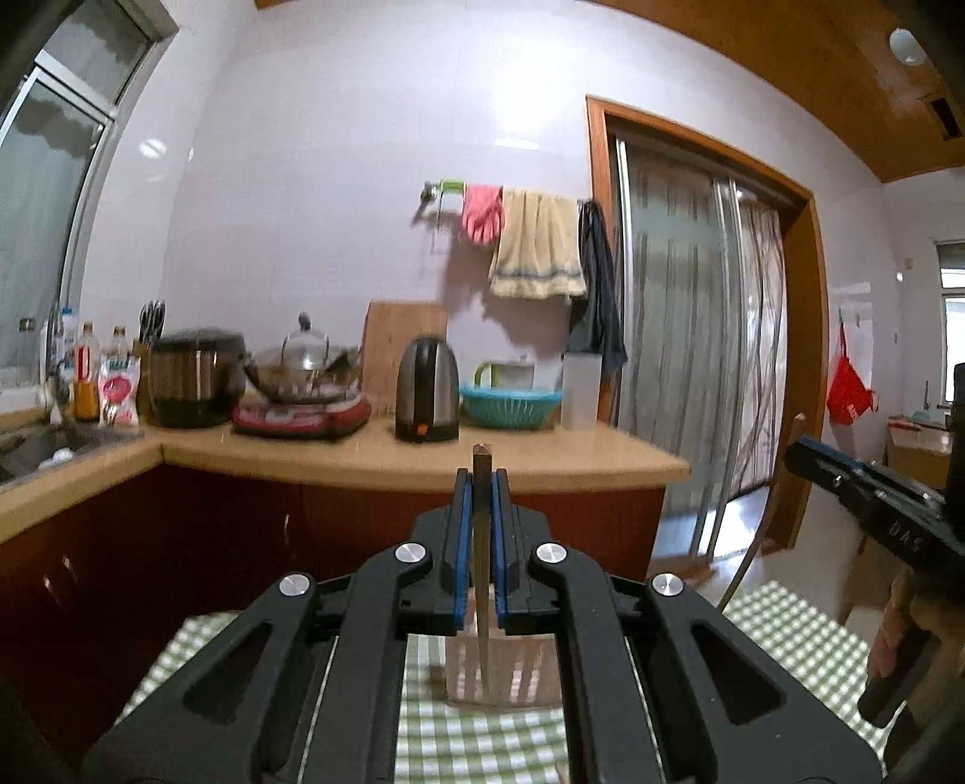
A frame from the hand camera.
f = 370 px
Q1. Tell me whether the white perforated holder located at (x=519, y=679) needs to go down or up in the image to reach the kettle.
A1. Up

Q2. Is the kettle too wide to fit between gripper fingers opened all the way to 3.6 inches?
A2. Yep

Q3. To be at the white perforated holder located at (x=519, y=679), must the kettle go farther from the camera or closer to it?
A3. Closer

